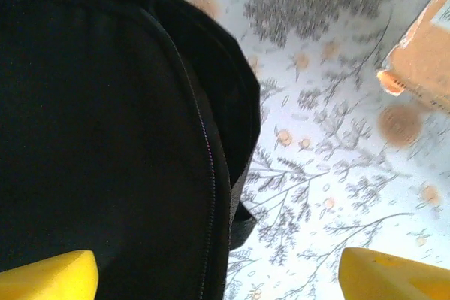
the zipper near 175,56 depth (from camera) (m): 0.150
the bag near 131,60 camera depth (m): 0.159
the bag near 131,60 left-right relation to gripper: left
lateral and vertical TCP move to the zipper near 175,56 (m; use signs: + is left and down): (+0.021, -0.052)
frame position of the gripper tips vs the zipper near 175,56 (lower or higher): lower
